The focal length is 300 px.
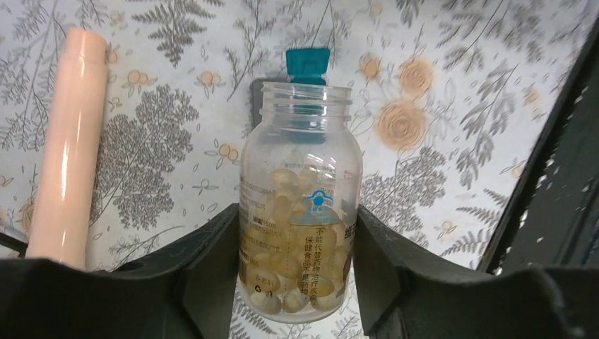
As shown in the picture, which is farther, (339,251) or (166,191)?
(166,191)

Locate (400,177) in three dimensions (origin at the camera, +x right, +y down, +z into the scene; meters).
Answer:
(0.082, 0.004, 0.250)

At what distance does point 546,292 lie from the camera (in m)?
0.036

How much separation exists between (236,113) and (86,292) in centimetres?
21.6

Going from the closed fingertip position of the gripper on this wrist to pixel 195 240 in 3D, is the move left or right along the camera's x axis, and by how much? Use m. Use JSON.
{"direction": "left", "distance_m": 0.031}

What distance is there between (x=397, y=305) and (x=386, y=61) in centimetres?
21.7

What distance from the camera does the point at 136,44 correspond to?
247 millimetres

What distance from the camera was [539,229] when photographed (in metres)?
0.250

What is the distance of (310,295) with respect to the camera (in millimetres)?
116

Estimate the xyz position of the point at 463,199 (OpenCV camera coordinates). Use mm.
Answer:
(134, 22, 250)

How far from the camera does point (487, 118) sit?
0.249 metres

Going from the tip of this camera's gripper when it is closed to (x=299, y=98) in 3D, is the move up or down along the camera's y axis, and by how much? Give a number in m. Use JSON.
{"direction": "up", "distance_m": 0.044}

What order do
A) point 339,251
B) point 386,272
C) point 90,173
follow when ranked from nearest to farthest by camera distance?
point 386,272 → point 339,251 → point 90,173

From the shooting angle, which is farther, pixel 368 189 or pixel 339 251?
pixel 368 189

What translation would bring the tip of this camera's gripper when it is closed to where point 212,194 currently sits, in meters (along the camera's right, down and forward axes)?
(-0.070, -0.001, 0.100)

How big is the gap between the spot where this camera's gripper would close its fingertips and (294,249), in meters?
0.040

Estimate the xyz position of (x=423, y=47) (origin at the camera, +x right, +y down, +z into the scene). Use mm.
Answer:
(101, -103, 248)

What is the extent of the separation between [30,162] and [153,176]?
0.103 meters

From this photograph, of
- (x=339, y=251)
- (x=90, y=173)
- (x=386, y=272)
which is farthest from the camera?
(x=90, y=173)

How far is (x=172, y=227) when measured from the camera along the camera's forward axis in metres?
0.249

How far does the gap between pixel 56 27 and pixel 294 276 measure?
11.25 inches

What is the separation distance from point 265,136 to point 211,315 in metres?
0.061

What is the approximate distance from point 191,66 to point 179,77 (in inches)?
0.53

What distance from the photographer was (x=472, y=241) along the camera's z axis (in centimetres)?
25.1

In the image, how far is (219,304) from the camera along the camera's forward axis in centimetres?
10.3

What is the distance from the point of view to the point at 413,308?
0.067 metres
